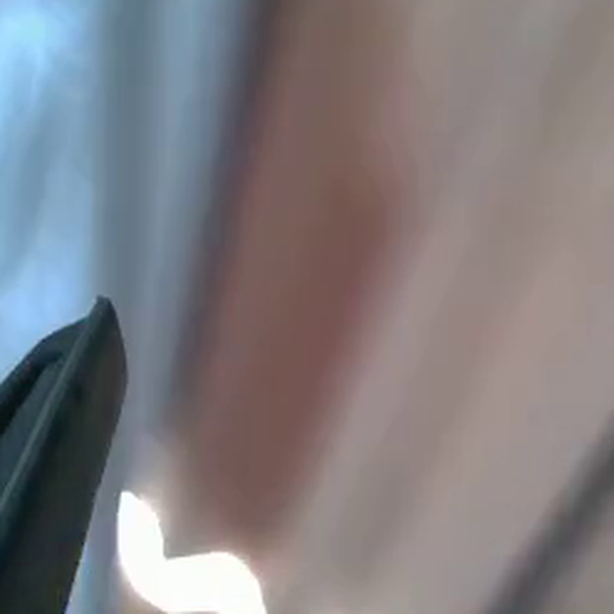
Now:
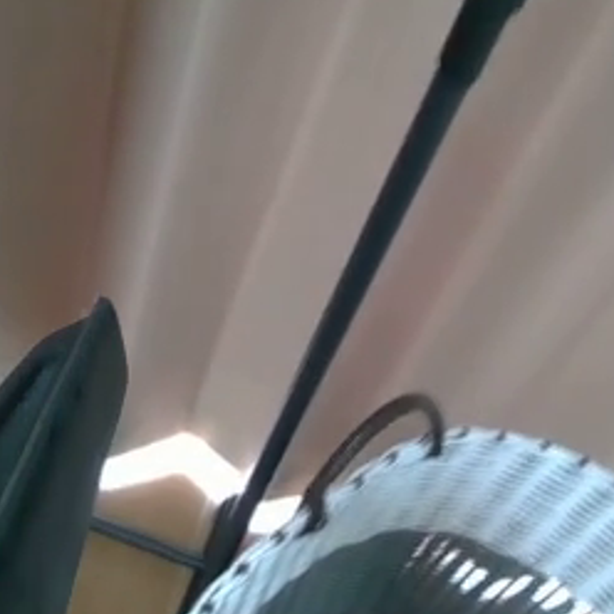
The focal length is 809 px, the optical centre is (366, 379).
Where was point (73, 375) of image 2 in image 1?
on the gripper
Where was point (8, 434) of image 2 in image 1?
on the gripper
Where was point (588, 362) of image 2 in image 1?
out of view
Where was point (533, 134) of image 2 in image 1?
out of view
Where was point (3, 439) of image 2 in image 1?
on the gripper
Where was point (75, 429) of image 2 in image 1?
on the gripper
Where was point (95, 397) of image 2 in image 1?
on the gripper
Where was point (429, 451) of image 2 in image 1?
out of view
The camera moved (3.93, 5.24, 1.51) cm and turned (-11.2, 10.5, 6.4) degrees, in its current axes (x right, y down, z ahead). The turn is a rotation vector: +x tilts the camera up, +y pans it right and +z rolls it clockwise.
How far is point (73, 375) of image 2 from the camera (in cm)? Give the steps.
In image 1: it moves with the camera, so can't triangulate
Estimated depth ≈ 14.2 cm
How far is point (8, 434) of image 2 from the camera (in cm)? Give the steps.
In image 1: it moves with the camera, so can't triangulate
Estimated depth ≈ 12.5 cm
